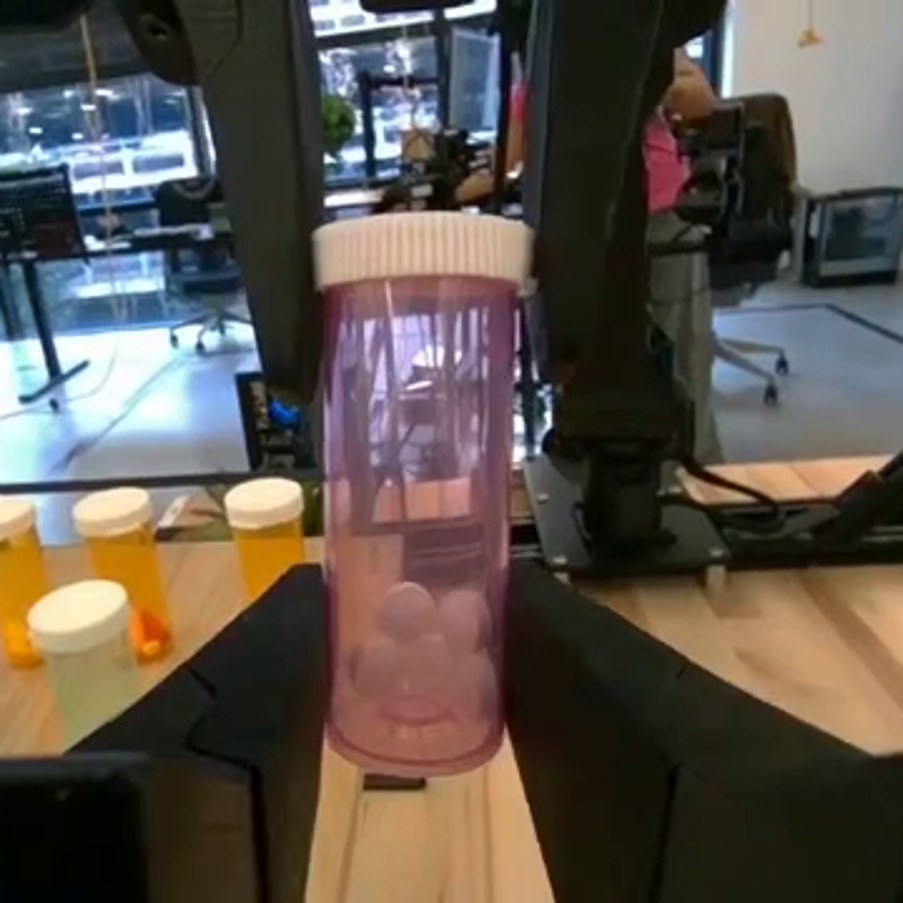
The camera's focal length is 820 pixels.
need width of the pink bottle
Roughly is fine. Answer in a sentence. In reality, the pink bottle is 0.02 meters wide.
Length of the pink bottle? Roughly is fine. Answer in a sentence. End to end, the pink bottle spans about 0.06 meters.
